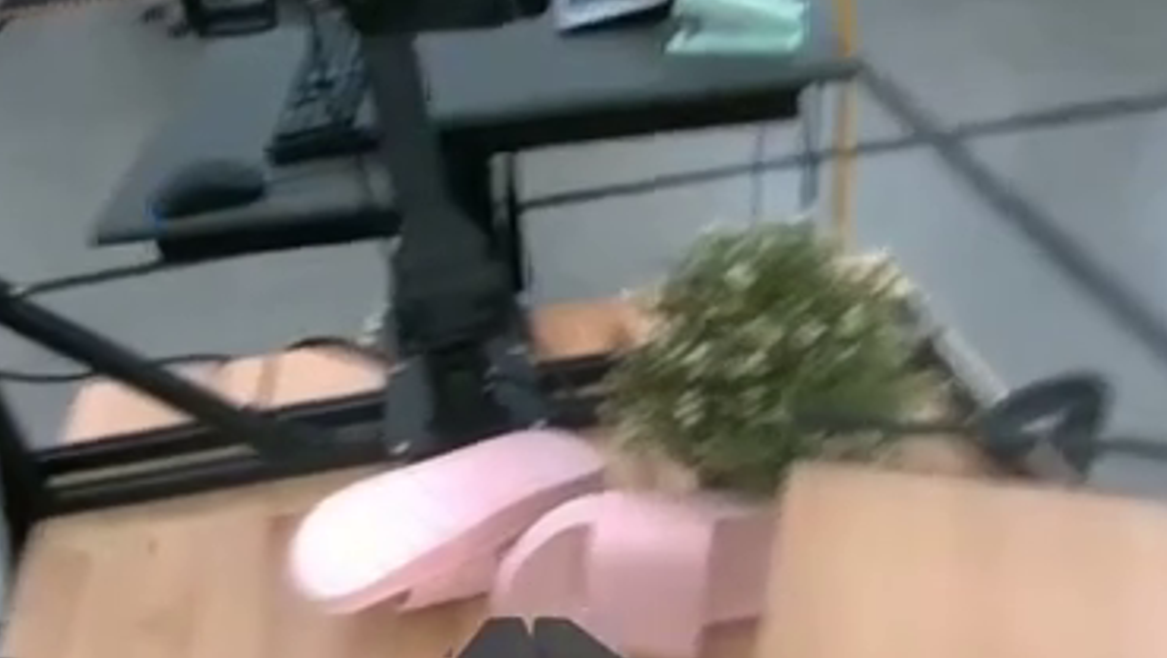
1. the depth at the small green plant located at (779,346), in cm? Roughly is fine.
57cm
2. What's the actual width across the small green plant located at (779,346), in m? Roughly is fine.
0.15m
